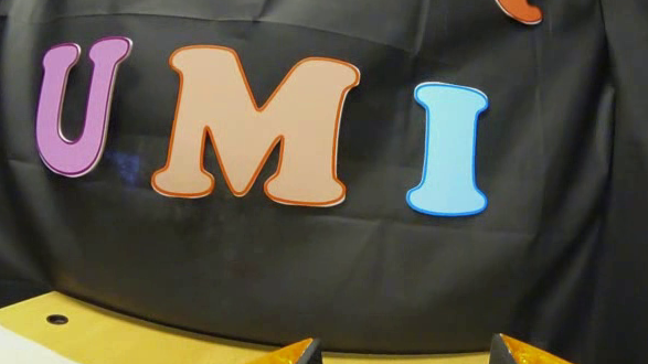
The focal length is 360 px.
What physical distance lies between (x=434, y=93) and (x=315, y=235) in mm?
361

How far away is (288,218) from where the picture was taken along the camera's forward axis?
587 mm

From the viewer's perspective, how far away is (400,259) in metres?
0.598

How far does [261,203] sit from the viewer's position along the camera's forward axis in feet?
1.906

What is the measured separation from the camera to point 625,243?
0.600 meters

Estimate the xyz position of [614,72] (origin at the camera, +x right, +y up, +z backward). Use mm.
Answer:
(754, 355, -664)

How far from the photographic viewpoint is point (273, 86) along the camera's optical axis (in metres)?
0.582

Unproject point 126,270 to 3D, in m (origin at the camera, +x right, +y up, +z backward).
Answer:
(-0.397, -0.185, -0.592)

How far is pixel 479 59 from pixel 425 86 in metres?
0.158

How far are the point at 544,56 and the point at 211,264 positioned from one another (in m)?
0.865

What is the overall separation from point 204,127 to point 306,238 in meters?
0.274

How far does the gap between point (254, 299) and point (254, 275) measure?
0.055 meters

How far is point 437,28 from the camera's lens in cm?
61.5

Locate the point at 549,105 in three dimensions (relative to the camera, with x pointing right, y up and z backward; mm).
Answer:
(482, 199, -639)

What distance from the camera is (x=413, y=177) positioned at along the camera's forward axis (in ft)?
1.979

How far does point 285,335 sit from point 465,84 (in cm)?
65.0

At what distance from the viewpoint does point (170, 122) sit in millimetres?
572

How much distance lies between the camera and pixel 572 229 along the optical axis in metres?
0.639
